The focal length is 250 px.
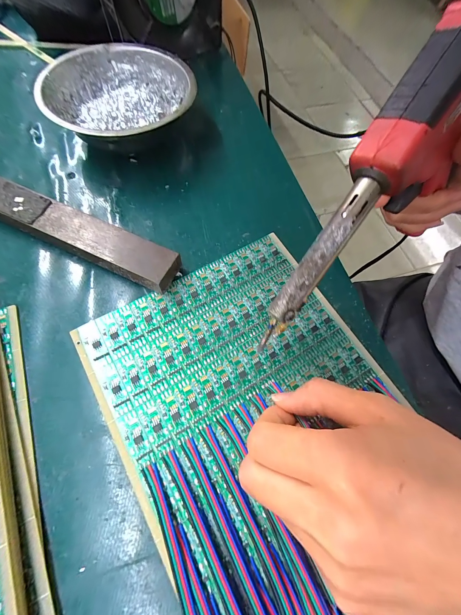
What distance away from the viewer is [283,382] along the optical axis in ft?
0.54

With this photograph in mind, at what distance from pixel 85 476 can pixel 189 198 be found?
0.21 metres

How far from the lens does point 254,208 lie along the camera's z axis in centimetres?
22.2

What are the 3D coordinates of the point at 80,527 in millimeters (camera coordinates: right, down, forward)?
(-80, 117, 133)

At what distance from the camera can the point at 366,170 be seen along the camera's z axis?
0.12m

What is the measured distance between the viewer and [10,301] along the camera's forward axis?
176 millimetres

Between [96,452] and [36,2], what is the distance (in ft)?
1.50

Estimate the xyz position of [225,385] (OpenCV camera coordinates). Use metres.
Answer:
(-0.003, 0.050, 0.162)

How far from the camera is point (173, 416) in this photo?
0.15m

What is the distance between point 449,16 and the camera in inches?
4.50

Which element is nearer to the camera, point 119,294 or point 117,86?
point 119,294

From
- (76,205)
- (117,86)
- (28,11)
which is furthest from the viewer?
(28,11)

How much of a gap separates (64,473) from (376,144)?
0.24 meters

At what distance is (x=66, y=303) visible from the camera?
0.586ft

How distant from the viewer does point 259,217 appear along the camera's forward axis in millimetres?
218

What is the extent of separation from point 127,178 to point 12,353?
0.544 ft

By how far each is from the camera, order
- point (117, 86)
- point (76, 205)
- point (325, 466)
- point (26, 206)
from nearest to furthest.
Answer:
point (325, 466)
point (26, 206)
point (76, 205)
point (117, 86)

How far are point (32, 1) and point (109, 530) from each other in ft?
1.64

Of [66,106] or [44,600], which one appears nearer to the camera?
[44,600]

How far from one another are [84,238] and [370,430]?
204mm

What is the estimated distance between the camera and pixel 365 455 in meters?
0.09

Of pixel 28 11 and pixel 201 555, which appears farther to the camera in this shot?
pixel 28 11

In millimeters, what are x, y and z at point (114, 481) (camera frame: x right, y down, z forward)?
(-65, 98, 142)
